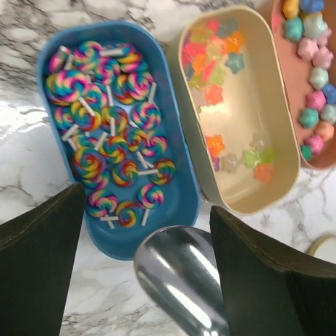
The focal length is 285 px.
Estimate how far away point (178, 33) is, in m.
0.275
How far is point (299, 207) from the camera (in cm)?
36.0
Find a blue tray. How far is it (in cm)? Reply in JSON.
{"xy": [179, 165], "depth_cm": 27.0}
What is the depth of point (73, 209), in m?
0.141
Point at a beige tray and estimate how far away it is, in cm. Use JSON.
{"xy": [246, 188], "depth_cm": 31.9}
